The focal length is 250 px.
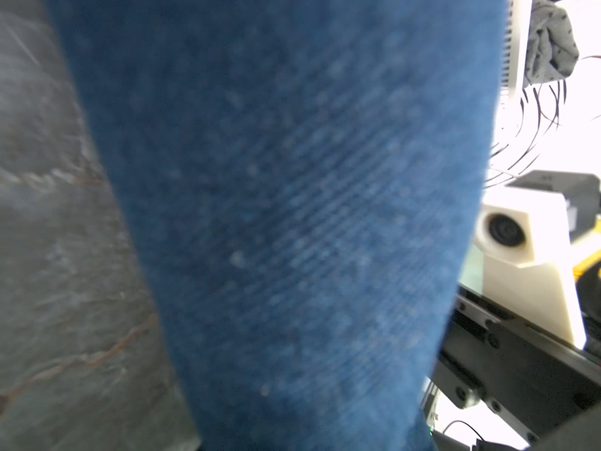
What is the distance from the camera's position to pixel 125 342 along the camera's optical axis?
0.070m

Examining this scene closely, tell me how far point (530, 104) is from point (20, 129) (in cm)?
77.0

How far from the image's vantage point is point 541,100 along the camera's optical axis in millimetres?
544

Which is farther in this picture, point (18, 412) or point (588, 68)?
point (588, 68)

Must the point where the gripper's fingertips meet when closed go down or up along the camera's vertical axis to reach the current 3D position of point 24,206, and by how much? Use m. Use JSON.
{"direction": "up", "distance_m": 0.055}

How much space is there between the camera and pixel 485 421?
66 millimetres

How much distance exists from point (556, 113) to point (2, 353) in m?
0.801

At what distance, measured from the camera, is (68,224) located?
58mm

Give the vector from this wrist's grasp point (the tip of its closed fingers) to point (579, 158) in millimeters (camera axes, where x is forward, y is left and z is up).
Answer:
(452, -582, 181)

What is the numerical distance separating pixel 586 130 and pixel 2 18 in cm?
80.4

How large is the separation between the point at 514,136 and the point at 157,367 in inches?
29.60

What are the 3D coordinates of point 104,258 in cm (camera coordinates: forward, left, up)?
(6.4, 5.1, -0.8)

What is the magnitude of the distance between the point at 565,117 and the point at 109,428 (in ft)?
2.609

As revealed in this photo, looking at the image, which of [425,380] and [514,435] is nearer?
[425,380]

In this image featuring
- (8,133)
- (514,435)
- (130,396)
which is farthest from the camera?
(514,435)

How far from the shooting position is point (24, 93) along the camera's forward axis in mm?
53

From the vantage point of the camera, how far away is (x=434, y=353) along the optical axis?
0.068 m

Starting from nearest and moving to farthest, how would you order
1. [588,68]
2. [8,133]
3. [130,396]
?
[8,133] → [130,396] → [588,68]

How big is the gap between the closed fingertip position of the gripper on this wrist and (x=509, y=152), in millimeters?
726

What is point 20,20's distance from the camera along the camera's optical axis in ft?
0.171

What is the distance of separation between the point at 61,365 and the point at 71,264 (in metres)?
0.023

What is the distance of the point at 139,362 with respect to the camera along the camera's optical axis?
0.240 feet

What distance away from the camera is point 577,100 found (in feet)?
1.704

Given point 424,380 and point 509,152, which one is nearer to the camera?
point 424,380

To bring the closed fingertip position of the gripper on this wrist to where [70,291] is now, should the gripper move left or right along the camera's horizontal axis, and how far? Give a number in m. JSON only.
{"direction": "left", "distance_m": 0.052}

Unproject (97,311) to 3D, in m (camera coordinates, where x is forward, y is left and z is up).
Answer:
(0.063, 0.053, -0.021)

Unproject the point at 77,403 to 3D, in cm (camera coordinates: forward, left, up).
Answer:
(6.1, 5.6, -4.2)
